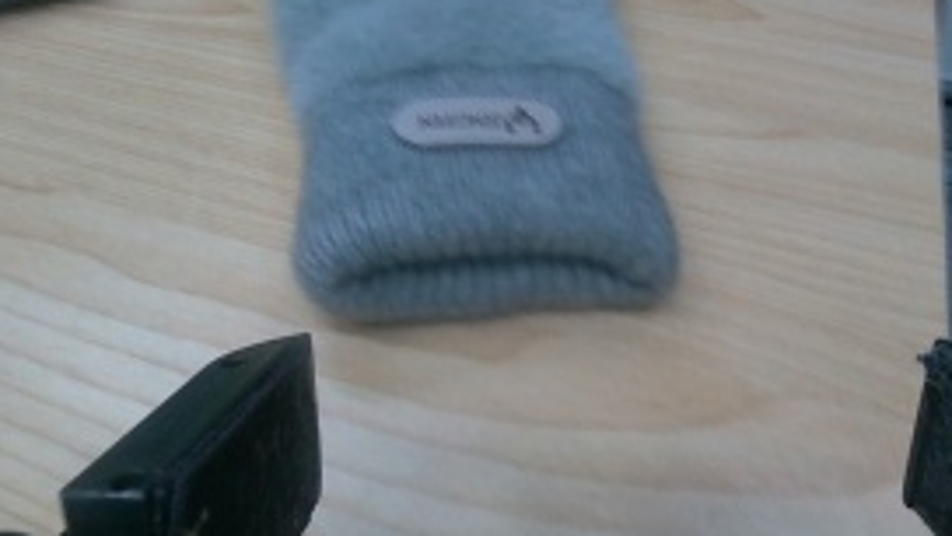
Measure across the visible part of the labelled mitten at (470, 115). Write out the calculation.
True span ≈ 8.2 cm
Endpoints: (303, 131), (634, 100)
Span in the image = √((634 − 303)² + (131 − 100)²) = 332 px
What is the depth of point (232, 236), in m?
0.192
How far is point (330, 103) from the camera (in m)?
0.179
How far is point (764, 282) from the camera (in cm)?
19.3
